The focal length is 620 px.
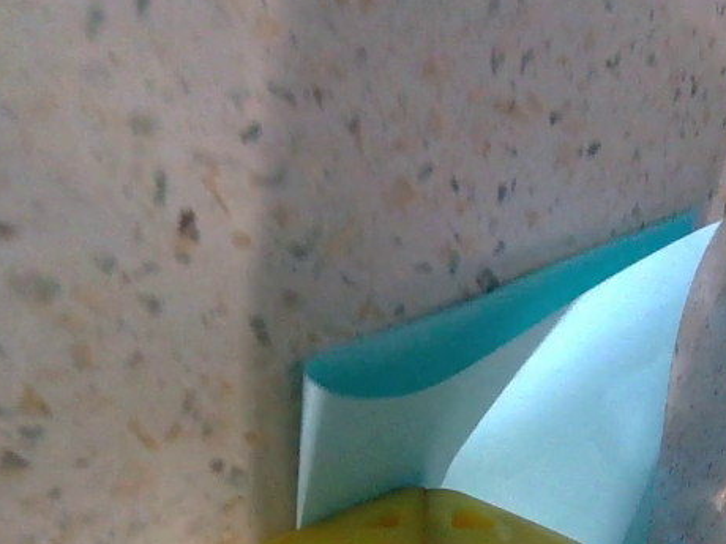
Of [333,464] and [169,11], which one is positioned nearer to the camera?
[169,11]

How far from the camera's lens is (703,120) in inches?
4.46

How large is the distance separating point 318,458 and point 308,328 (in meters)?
0.018

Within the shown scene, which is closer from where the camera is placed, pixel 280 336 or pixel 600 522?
pixel 280 336

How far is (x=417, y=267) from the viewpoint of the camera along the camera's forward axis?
0.079 meters

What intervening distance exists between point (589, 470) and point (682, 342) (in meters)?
0.039

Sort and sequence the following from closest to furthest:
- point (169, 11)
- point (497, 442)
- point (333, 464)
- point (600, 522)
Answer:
point (169, 11) → point (333, 464) → point (497, 442) → point (600, 522)

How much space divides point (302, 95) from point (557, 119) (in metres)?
0.042

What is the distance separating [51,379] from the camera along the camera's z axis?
0.183 feet

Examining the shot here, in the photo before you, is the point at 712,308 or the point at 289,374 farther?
the point at 712,308

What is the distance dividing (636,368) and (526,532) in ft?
0.205

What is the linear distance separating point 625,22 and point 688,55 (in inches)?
0.85

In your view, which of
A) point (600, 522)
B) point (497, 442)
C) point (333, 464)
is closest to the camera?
point (333, 464)

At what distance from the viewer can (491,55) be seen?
3.01 inches

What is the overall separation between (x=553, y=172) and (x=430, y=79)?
0.028m

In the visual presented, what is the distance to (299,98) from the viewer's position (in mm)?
63

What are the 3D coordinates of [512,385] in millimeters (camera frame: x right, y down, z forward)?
(25, 19, 99)

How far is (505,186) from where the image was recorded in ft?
0.277

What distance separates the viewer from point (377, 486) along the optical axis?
8.7cm

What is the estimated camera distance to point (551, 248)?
0.095 m

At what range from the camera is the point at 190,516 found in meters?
0.068

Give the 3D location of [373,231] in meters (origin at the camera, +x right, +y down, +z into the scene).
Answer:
(0.001, -0.005, 0.073)

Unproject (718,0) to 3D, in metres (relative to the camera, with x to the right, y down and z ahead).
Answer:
(0.063, -0.048, 0.105)
